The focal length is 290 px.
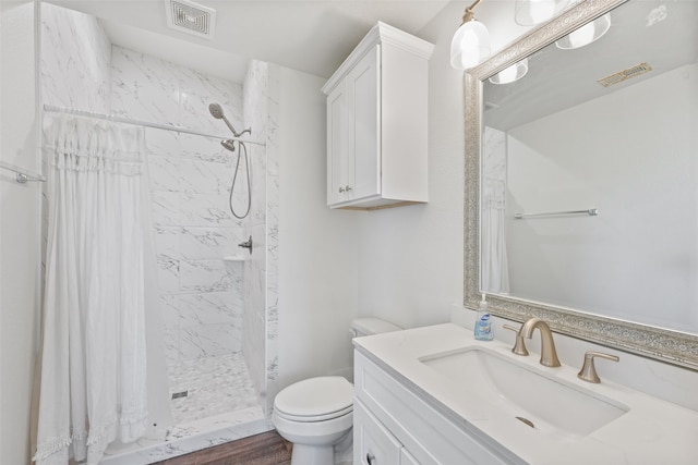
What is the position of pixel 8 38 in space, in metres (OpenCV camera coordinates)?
(-1.33, -0.76, 1.13)

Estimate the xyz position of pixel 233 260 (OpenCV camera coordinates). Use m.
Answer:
(-1.17, 0.29, 2.95)

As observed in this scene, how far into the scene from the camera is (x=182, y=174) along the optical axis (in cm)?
283

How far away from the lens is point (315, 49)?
1.78 meters

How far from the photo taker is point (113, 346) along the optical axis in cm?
150

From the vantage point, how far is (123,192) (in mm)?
1556

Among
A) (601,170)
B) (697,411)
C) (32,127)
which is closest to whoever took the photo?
(697,411)

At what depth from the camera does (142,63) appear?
8.75ft

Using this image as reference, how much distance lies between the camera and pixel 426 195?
1.52 metres

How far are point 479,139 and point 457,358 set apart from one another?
89cm

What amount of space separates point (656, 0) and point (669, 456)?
1089 millimetres

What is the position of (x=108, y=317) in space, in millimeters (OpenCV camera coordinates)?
(-1241, 439, 1493)

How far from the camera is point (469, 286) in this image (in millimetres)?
1275

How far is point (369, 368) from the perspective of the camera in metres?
1.03

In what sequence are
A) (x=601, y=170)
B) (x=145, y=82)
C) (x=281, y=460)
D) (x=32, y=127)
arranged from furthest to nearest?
1. (x=145, y=82)
2. (x=281, y=460)
3. (x=32, y=127)
4. (x=601, y=170)

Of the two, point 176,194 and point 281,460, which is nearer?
point 281,460

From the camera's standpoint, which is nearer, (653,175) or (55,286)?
(653,175)

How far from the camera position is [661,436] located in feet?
1.93

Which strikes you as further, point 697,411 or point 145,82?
point 145,82

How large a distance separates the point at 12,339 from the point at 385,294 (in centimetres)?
176

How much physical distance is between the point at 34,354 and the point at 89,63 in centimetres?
185

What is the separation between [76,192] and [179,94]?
70.5 inches

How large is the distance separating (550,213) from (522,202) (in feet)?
0.38
